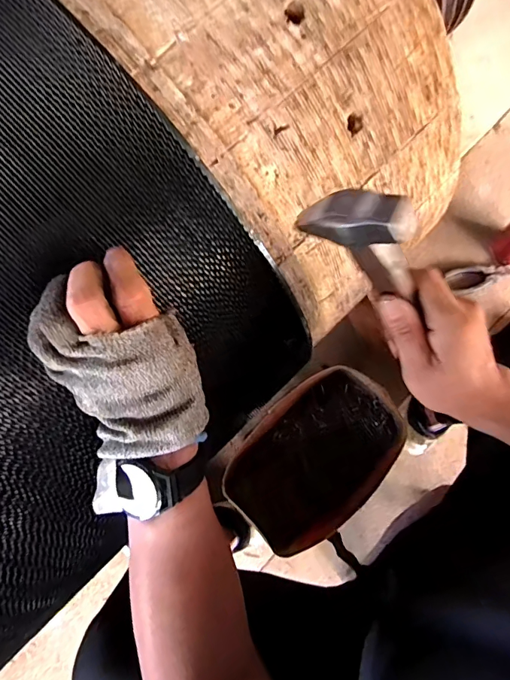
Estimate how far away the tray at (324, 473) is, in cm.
50.9
